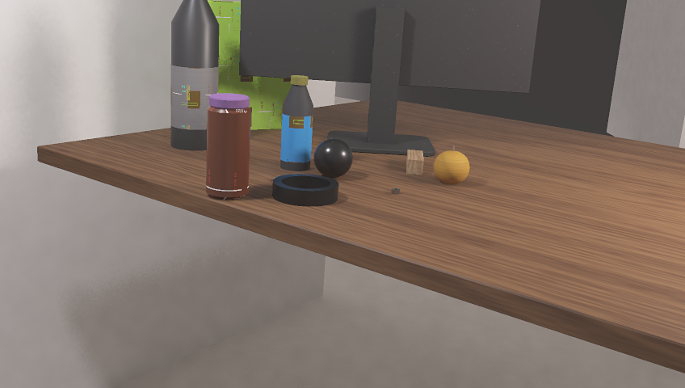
As far as I can tell, the block at pixel (414,162) is 136 cm from the camera.
Relative to the camera, the bottle at pixel (296,127) sits at a depth of 131 cm.
The distance from the camera to the jar at pixel (228,146) is 111 cm.
In the comparison between the monitor at pixel (392,52) and the spot at (337,165), the closer to the camera is the spot at (337,165).
